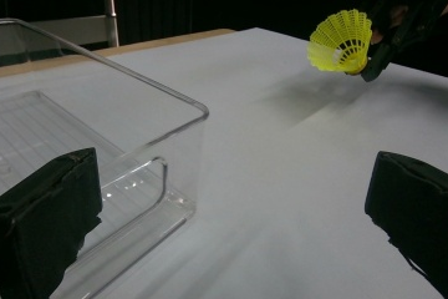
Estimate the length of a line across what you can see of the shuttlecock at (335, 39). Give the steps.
Real size: about 6.0 cm
Endpoints: (310, 36), (369, 44)
Size in the image = sqrt((369 - 310)^2 + (44 - 36)^2) = 60 px
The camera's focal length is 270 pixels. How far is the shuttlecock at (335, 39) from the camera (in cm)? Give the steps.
Distance from the camera = focal length * real size / size in the image = 270 * 6.0 / 60 = 27.0 cm
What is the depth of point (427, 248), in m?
0.069
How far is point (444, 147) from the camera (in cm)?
29.2
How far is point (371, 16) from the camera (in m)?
0.314
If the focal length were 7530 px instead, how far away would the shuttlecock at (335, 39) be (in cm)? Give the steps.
Distance from the camera = focal length * real size / size in the image = 7530 * 6.0 / 60 = 753.0 cm
